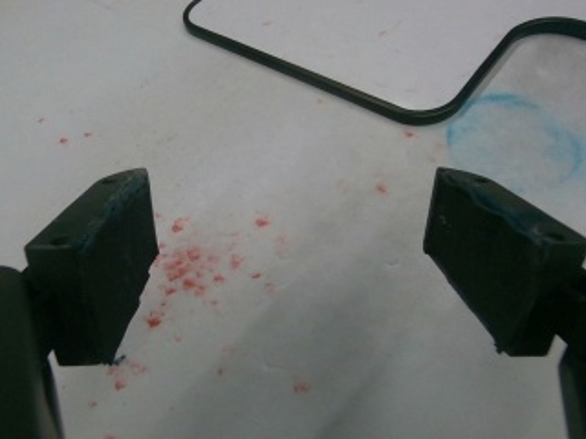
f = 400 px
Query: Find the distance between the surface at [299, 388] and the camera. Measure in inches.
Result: 4.5 in.
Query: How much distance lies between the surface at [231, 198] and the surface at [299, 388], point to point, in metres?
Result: 0.073 m.
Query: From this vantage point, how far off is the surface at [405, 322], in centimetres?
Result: 12.2 cm.
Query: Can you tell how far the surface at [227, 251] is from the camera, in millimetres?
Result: 141 mm.
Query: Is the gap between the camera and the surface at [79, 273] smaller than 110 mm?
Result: Yes.
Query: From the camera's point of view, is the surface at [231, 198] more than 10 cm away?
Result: Yes.
